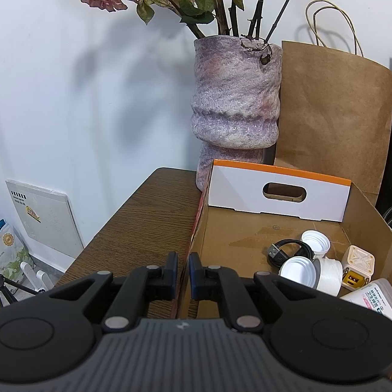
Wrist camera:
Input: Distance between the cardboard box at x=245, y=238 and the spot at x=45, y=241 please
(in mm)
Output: approx. 930 millimetres
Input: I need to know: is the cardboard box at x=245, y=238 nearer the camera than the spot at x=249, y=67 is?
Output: no
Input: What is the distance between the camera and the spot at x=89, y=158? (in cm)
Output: approx. 54.5 centimetres
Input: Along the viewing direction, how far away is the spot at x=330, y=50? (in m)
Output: approx. 0.248 metres
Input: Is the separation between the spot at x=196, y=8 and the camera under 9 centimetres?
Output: no
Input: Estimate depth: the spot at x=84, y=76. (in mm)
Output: approx. 429 millimetres
